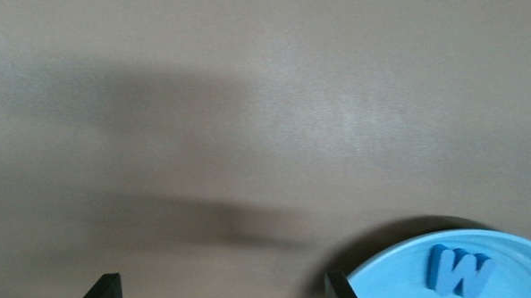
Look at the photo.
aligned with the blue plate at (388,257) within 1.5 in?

No

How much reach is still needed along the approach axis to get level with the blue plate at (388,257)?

Around 1.6 in

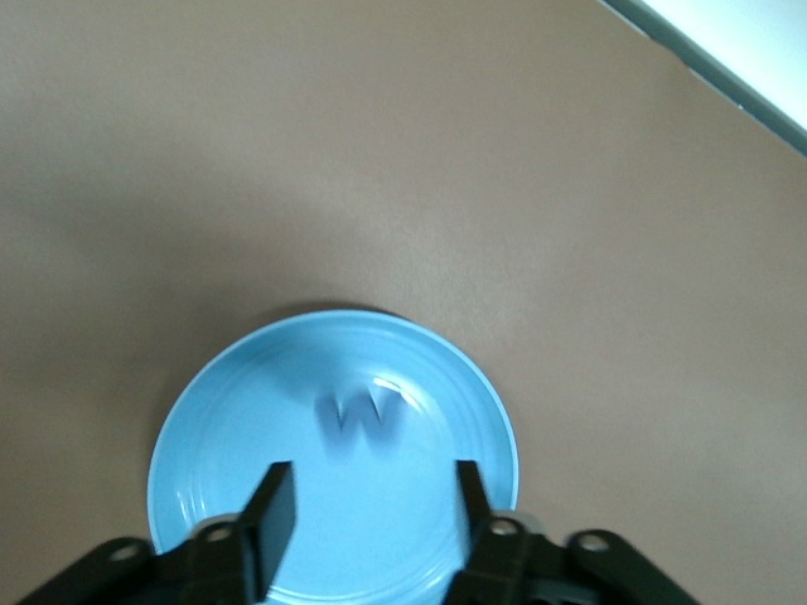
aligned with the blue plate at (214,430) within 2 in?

No

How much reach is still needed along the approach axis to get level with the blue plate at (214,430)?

Around 3.7 in

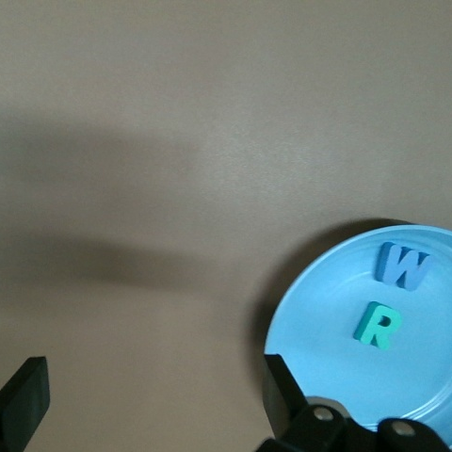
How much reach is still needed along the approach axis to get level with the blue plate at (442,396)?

Around 4.7 in

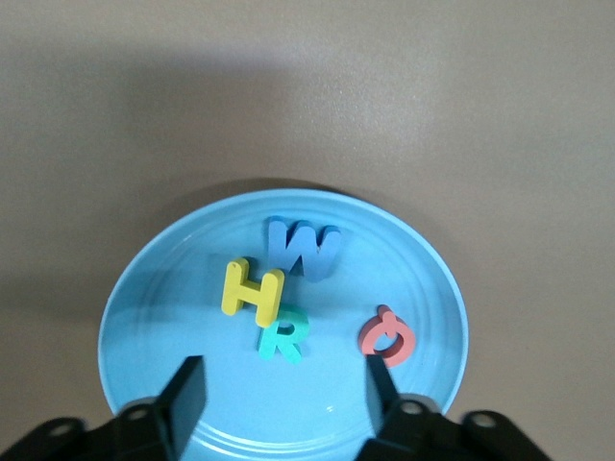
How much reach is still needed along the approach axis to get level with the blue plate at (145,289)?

Around 1.1 in

